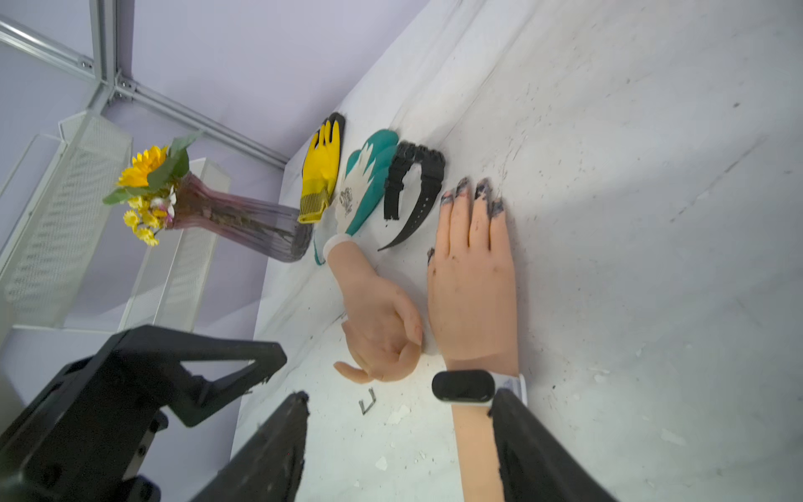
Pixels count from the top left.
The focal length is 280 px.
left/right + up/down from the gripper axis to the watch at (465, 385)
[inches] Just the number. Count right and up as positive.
1.7, -2.7
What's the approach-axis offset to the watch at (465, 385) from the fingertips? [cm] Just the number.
6.2
